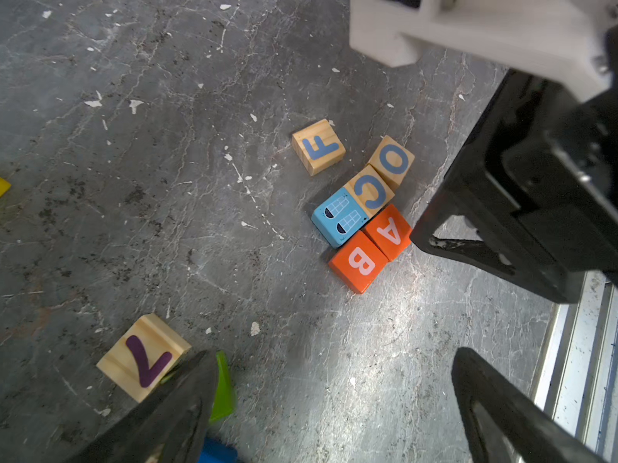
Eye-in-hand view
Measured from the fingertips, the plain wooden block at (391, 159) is 0.149 m away.
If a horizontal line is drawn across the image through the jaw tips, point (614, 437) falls below it.
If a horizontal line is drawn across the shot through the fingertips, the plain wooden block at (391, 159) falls above it.
